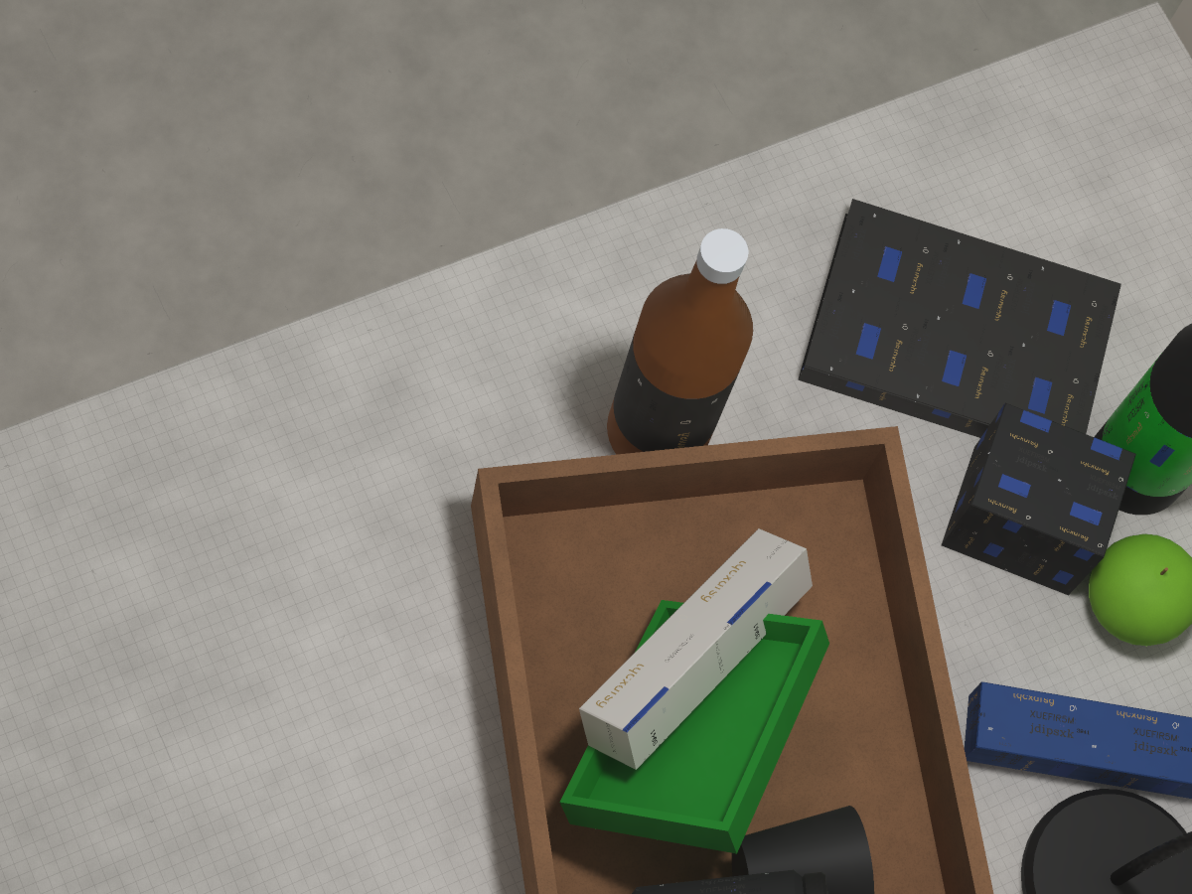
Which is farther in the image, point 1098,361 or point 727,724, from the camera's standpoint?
point 1098,361

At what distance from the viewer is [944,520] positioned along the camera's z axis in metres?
1.848

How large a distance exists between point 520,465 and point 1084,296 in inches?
18.26

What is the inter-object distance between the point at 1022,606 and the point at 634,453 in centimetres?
31.2

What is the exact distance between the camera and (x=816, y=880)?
1.612 meters

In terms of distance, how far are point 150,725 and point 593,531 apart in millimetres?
340

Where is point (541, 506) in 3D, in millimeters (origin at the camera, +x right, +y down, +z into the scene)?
(-38, 42, 1798)

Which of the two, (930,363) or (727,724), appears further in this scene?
(930,363)

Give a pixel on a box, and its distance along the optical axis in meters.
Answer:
(695, 649), 1.694 meters

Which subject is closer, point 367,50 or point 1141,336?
point 1141,336

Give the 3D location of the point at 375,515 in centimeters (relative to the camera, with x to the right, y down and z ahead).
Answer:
(-15.7, 4.8, 180.0)

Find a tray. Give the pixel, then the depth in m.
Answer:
(707, 748), 1.694 m

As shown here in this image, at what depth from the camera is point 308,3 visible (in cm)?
272.0

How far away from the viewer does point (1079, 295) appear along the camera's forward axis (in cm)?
189.9

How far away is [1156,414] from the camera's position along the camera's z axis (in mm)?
1736

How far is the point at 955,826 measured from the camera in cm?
170.4

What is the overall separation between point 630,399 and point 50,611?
16.80 inches

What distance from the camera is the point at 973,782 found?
1.778 m

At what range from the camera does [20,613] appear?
1.744m
